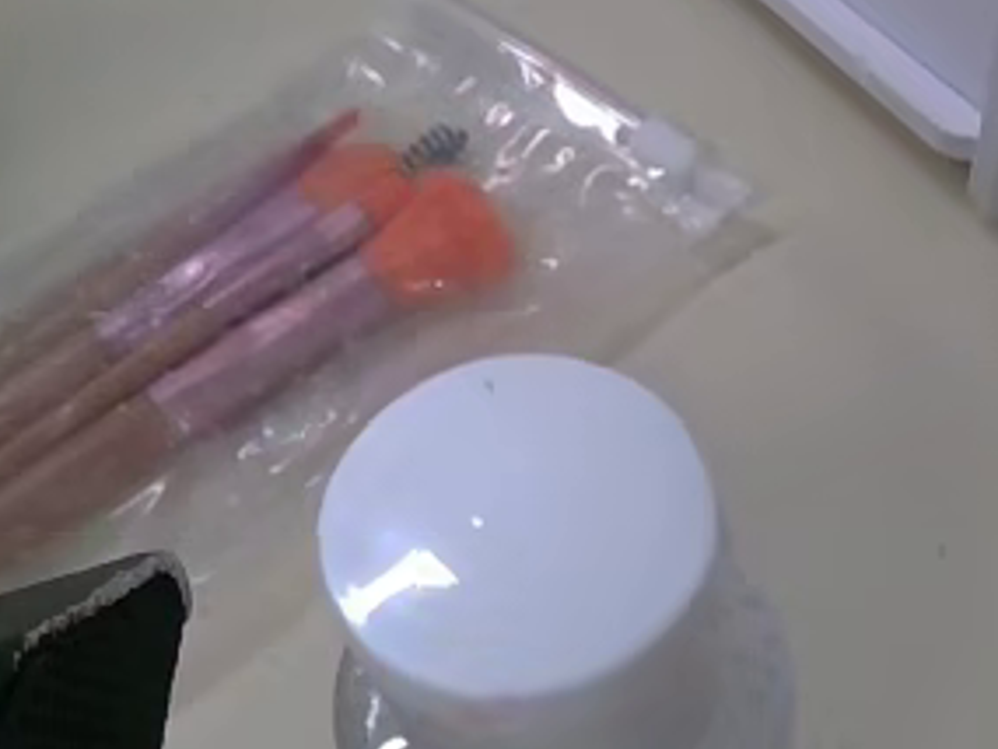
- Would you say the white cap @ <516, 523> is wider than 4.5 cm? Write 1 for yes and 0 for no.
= 0
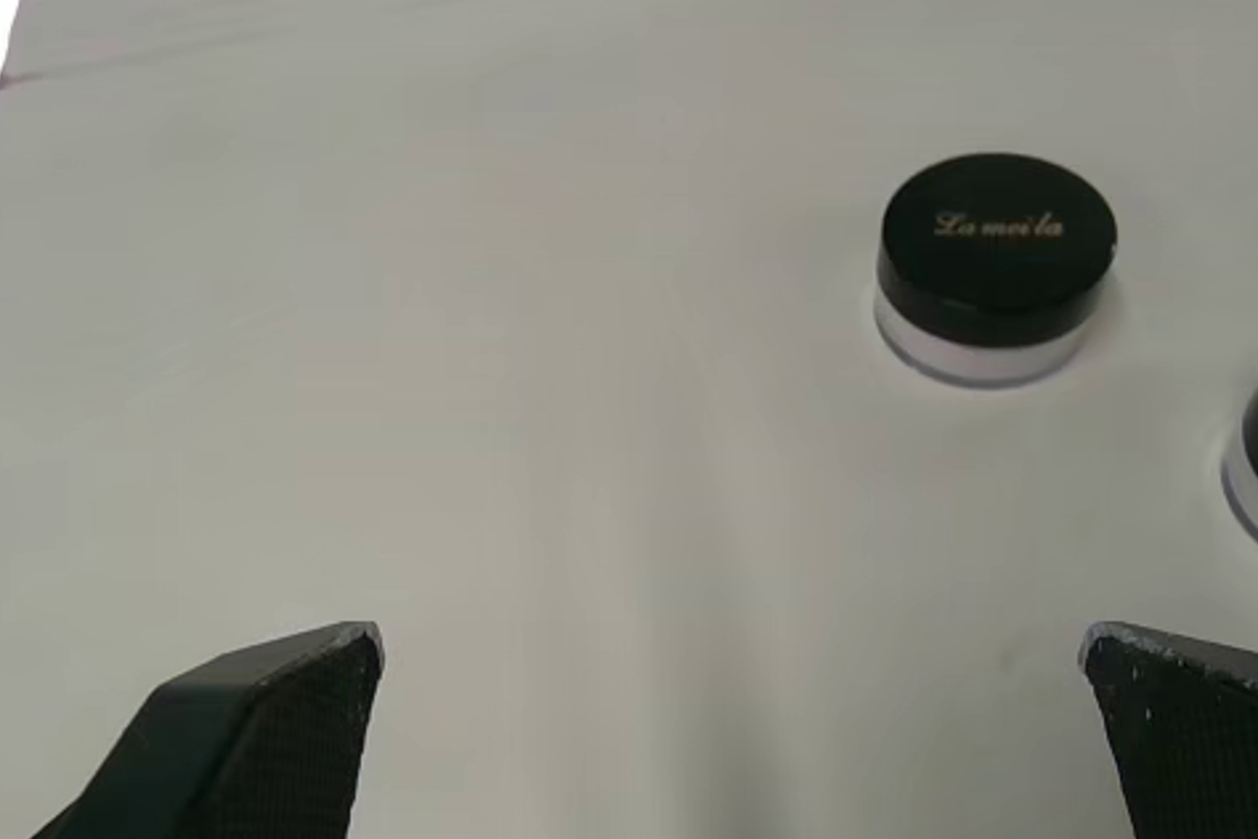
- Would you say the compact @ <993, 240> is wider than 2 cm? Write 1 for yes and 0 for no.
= 1
